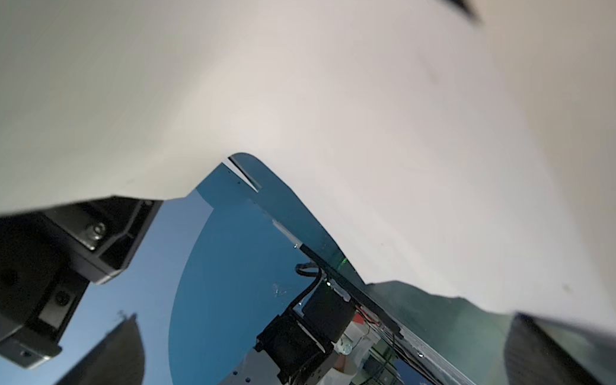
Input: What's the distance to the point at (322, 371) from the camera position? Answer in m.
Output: 0.572 m.
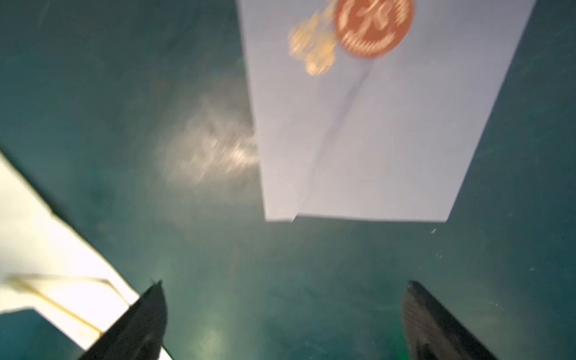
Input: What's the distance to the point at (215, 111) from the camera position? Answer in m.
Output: 0.141 m.
